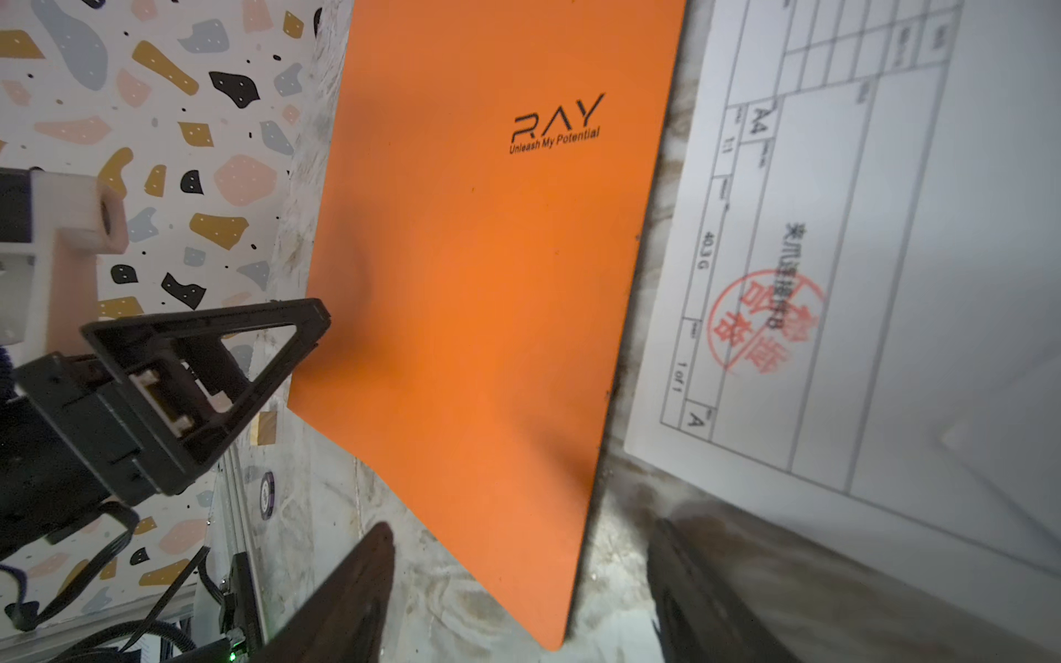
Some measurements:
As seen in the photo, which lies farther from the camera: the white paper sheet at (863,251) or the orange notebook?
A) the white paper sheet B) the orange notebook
B
